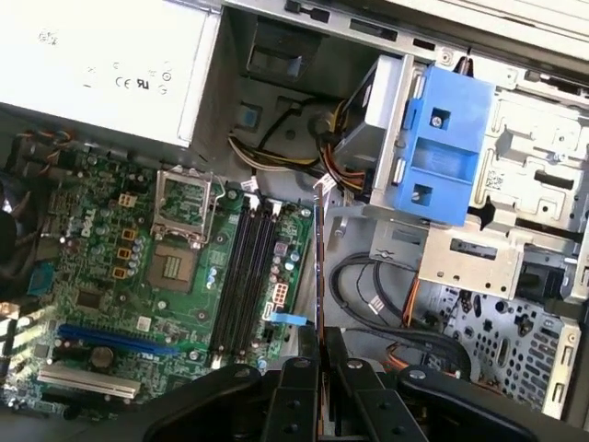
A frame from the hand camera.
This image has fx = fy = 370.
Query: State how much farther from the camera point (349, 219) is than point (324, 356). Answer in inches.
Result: Approximately 9.0 in
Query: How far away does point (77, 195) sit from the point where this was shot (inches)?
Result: Approximately 13.2 in
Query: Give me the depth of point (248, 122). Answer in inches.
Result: Approximately 13.9 in
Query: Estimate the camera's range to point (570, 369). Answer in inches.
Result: Approximately 8.4 in
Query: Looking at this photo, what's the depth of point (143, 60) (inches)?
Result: Approximately 7.8 in
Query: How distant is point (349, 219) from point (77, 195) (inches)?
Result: Approximately 10.2 in
